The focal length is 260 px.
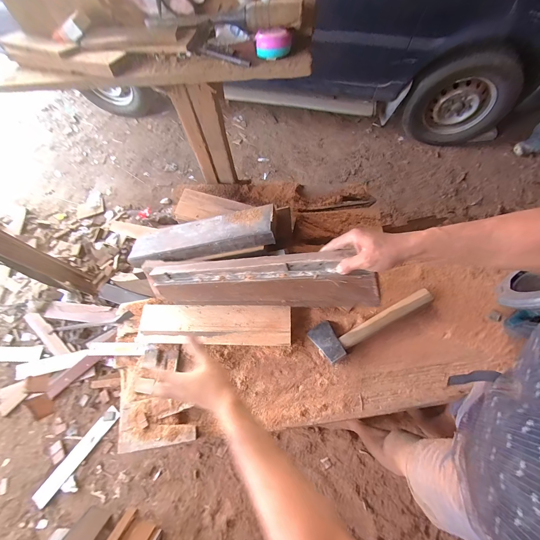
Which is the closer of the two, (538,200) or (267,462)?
(267,462)

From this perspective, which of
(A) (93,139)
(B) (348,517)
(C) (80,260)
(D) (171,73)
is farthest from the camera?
(A) (93,139)

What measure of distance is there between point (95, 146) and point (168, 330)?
6.968ft

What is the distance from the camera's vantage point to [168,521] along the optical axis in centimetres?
110.7

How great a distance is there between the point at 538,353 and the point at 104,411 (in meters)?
1.591

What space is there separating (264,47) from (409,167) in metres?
1.741

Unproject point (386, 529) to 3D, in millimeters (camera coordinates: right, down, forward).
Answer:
(459, 1022, 1029)

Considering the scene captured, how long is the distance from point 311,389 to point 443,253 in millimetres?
483

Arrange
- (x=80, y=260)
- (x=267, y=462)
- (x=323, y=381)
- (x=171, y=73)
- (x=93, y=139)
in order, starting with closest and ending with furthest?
1. (x=267, y=462)
2. (x=171, y=73)
3. (x=323, y=381)
4. (x=80, y=260)
5. (x=93, y=139)

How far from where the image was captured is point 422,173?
181.7cm

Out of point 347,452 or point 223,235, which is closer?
point 223,235

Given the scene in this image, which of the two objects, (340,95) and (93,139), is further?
(93,139)

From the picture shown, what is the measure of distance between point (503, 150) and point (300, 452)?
2275 millimetres

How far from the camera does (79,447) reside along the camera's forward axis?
121.6cm

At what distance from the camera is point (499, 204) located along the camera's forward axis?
1.720 metres

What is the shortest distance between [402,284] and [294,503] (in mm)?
621

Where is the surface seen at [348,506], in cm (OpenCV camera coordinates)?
(32.9, 98.8, 109.0)

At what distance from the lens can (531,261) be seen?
0.374m

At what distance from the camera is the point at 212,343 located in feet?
2.421

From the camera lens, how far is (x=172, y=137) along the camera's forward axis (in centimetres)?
219.0

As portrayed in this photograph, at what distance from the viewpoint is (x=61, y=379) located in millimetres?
1309

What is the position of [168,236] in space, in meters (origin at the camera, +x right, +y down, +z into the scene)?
(-0.317, -0.103, 0.814)

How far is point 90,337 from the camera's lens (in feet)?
4.537
